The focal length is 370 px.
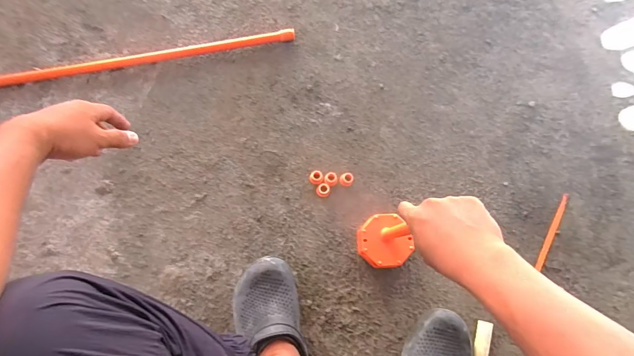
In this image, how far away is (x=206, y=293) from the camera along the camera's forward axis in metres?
0.699

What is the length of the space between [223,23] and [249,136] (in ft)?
0.934

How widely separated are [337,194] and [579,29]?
2.259 feet

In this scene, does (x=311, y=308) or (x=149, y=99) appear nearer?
(x=311, y=308)

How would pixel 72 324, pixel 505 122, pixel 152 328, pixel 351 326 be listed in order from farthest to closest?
pixel 505 122 > pixel 351 326 > pixel 152 328 > pixel 72 324

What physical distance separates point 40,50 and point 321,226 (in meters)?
0.745

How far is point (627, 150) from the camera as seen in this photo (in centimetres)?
78.3

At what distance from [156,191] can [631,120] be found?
3.346ft

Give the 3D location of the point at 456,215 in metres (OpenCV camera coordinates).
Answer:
(0.148, 0.040, 0.387)

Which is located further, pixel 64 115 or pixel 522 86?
pixel 522 86

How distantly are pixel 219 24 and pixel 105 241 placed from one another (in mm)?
530

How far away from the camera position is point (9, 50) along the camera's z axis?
32.33 inches

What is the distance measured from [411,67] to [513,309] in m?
0.629

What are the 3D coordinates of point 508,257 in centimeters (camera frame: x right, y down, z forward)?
(17.4, 7.2, 33.2)

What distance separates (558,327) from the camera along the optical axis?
0.273 m

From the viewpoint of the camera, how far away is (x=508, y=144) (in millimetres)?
757

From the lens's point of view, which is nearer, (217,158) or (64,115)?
(64,115)

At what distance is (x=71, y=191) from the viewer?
744 mm

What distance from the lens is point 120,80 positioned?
31.37 inches

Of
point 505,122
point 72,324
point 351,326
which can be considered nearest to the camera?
point 72,324

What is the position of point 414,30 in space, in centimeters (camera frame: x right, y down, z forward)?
(22.5, -34.1, 84.1)

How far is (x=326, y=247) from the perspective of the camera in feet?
2.390

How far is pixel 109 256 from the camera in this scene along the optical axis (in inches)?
28.12
